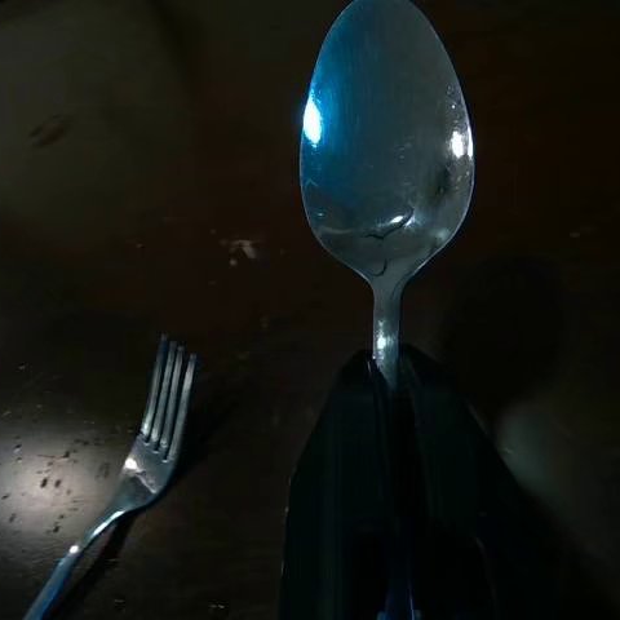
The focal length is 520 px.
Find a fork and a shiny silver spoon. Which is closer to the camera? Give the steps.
Fork: at (149, 464), depth ≈ 15.6 cm
Shiny silver spoon: at (388, 167), depth ≈ 11.9 cm
Compare the depths: 11.9 < 15.6
Closer to the camera: shiny silver spoon
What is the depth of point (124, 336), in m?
0.190
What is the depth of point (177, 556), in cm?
13.9
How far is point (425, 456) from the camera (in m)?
0.075
